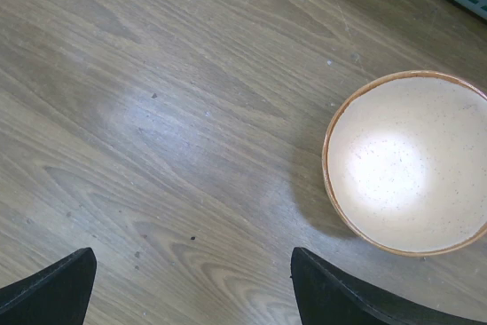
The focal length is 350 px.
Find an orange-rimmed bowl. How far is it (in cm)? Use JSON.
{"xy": [407, 165], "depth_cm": 25.9}
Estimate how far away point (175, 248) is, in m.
0.285
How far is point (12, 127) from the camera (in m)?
0.294
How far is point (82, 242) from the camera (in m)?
0.291
